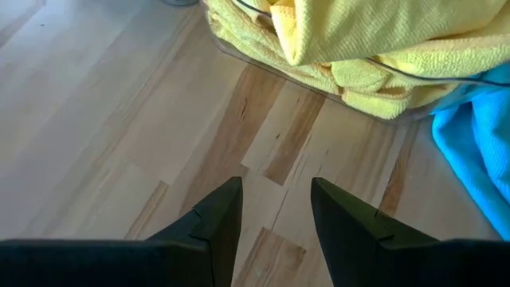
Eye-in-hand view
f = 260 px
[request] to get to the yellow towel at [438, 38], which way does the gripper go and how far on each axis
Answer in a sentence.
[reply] The hand-frame displacement from the fingertips to the yellow towel is 10.6 cm to the right, 6.4 cm up and 8.1 cm forward.
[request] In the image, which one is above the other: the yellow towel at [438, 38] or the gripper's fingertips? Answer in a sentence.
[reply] In the image, the yellow towel at [438, 38] is above the gripper's fingertips.
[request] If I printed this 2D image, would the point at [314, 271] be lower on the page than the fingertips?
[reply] Yes.
